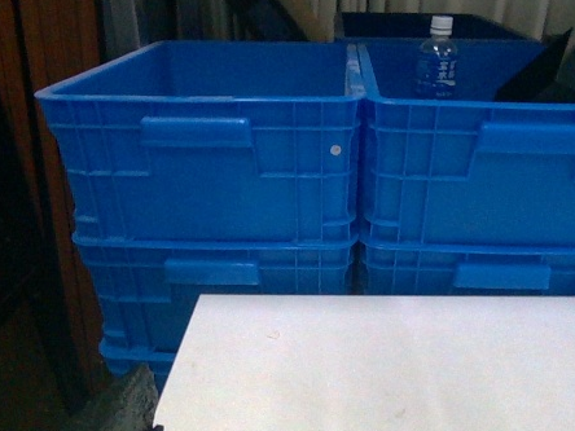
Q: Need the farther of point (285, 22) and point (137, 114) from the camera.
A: Point (285, 22)
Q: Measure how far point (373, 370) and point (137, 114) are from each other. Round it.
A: 32 cm
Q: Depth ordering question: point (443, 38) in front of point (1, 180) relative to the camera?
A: Yes
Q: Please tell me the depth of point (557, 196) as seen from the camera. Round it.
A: 52 cm
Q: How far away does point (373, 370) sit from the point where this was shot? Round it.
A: 46 cm
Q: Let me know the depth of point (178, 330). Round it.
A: 63 cm
